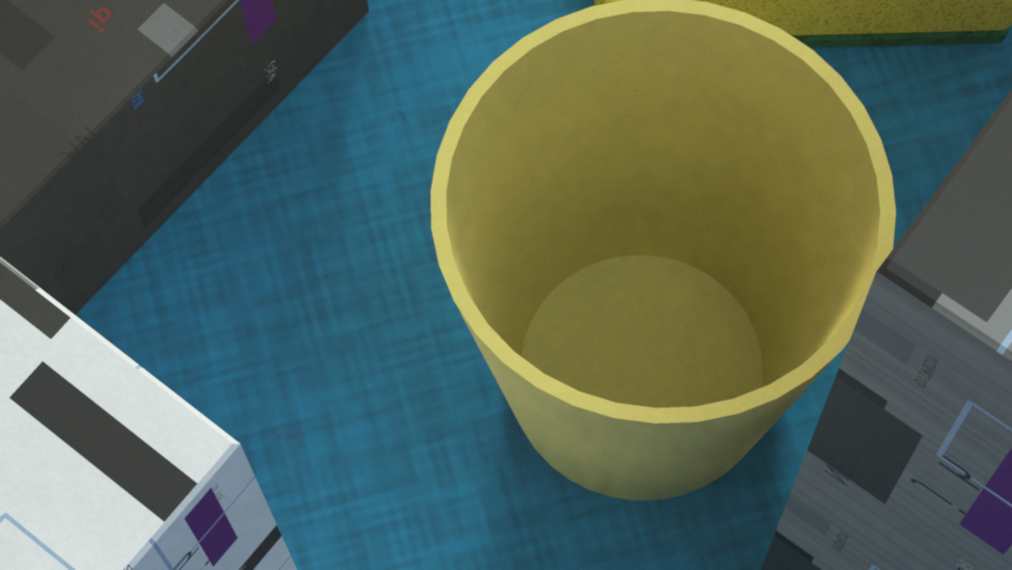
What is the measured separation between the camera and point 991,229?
278mm

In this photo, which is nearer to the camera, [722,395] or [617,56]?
[617,56]

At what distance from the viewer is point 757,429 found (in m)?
0.428

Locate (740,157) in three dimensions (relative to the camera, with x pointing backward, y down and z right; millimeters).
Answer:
(-456, -28, 51)

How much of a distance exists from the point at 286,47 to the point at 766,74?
133 mm

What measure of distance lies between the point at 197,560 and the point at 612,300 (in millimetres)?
177

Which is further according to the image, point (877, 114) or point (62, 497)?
point (877, 114)

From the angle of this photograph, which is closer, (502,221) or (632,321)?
(502,221)

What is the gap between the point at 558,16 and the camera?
532 mm

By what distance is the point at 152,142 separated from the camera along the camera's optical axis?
480mm

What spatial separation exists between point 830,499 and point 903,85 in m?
0.188

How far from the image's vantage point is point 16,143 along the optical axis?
1.486 feet

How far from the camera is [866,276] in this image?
1.316 ft

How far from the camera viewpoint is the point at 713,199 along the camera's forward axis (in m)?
0.474

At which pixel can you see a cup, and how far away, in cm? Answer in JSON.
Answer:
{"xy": [658, 235], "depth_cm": 49.5}

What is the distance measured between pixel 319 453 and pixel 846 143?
14.9 cm

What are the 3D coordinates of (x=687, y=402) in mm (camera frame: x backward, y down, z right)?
(-490, 27, 42)

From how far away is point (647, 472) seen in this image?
44.5 cm
